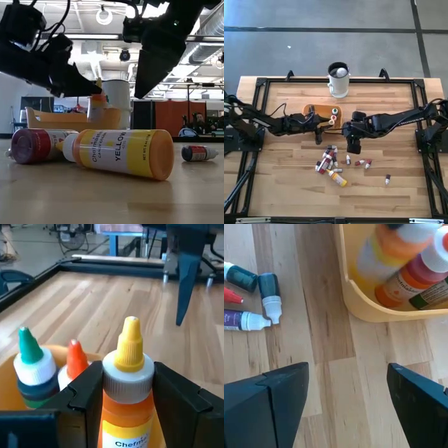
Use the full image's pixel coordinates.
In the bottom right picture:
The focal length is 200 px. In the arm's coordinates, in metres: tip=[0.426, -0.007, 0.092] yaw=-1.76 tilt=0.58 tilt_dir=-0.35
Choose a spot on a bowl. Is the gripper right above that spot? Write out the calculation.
Bowl: at (402, 315)
Going straight down, the gripper lands at: (331, 375)
Gap right in the picture ≈ 0.042 m
Gap up in the picture ≈ 0.041 m
Picture right, in the arm's axes = (cos(yaw), sin(yaw)) = (cos(-1.76), sin(-1.76)) = (-0.188, -0.982)
Picture up, in the arm's axes = (-sin(yaw), cos(yaw)) = (0.982, -0.188)
Move = gap right * picture right + gap up * picture up = 0.042 * (-0.188, -0.982) + 0.041 * (0.982, -0.188) = (0.032, -0.049) m
Target = tip + move = (0.426, -0.007) + (0.032, -0.049) = (0.458, -0.056) m
Distance to move = sqrt(0.032^2 + (-0.049)^2) = 0.059 m
Lined up (within 0.02 m)? 0.059 >= 0.02, so no
